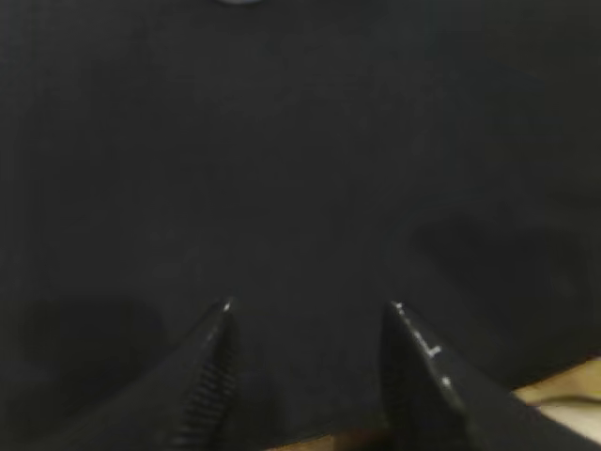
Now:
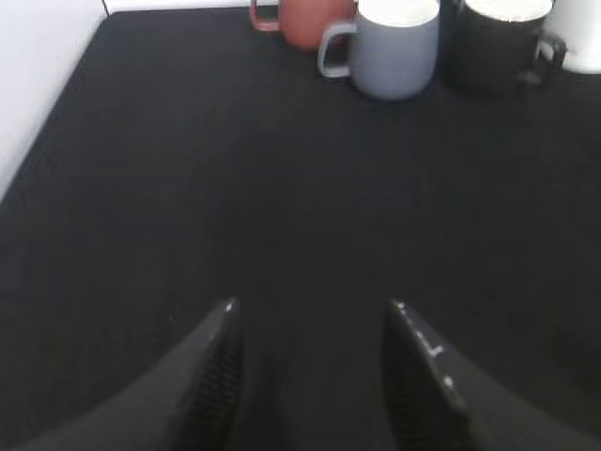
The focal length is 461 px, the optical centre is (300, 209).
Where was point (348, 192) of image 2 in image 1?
[220, 119]
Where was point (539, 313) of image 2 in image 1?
[411, 211]
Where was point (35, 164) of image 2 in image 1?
out of view
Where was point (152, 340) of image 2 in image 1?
[33, 322]
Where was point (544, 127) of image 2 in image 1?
[403, 19]
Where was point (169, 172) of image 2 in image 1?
[7, 127]
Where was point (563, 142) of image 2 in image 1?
[422, 33]
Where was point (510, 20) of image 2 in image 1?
out of view
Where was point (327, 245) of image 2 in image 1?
[206, 182]
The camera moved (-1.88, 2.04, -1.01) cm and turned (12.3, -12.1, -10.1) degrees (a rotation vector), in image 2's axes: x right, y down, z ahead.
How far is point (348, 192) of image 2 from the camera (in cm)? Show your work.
Same point in image 1: (220, 119)
Lens distortion: small
Corrected for the turn = (220, 119) rotated by (-12.3, 12.1, 10.1) degrees = (326, 216)
Shift in y = 216 - 192 = 24 px
Pixels from centre = 216 - 209 = 7 px
Depth = (focal length * move down - pixels from centre * move ahead) / shift = (461 * 2.04 - 7 * (-1.01)) / 24 = (940.44 - (-7.07)) / 24 = 947.51 / 24 = 39.5 cm
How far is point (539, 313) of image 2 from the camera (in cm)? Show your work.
Same point in image 1: (411, 211)
Lens distortion: small
Corrected for the turn = (411, 211) rotated by (-12.3, 12.1, 10.1) degrees = (515, 347)
Shift in y = 347 - 313 = 34 px
Pixels from centre = 347 - 209 = 138 px
Depth = (focal length * move down - pixels from centre * move ahead) / shift = (461 * 2.04 - 138 * (-1.01)) / 34 = (940.44 - (-139.38)) / 34 = 1079.82 / 34 = 31.8 cm
